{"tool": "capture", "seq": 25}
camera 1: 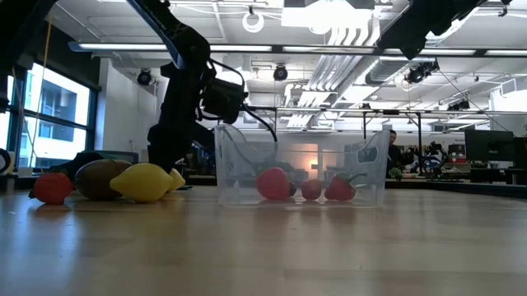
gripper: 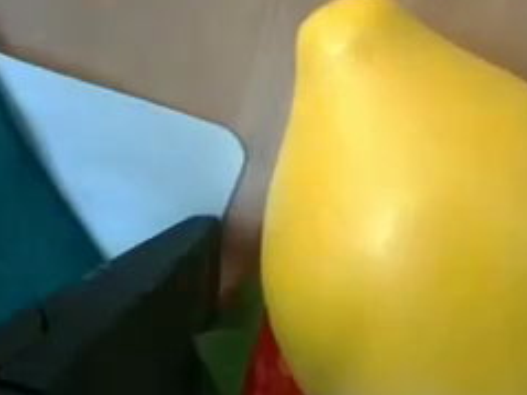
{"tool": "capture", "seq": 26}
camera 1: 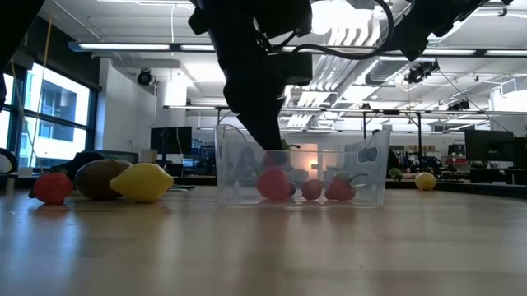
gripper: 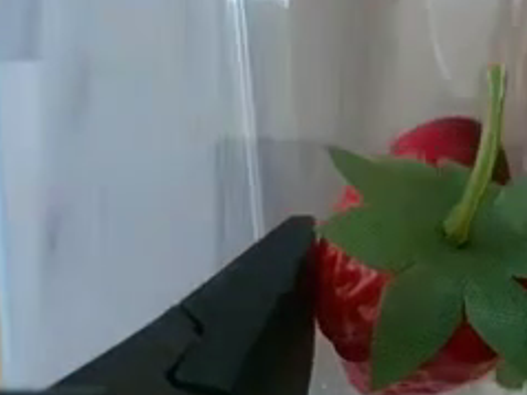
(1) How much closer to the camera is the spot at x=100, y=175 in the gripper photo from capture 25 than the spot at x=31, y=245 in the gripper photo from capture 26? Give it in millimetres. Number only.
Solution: 69
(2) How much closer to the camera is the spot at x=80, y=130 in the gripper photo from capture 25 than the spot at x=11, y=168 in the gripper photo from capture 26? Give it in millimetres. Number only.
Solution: 73
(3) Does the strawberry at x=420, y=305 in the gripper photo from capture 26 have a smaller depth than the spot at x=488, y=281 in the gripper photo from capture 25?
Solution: no
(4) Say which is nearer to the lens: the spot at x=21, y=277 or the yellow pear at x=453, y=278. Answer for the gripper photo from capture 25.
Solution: yellow pear at x=453, y=278
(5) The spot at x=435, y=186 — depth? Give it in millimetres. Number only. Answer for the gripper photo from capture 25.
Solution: 74
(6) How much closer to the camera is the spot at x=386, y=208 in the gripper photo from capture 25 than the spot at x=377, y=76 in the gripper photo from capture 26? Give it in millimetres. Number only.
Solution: 81
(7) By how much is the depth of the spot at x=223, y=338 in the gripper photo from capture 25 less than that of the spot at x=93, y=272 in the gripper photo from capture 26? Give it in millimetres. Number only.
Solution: 72
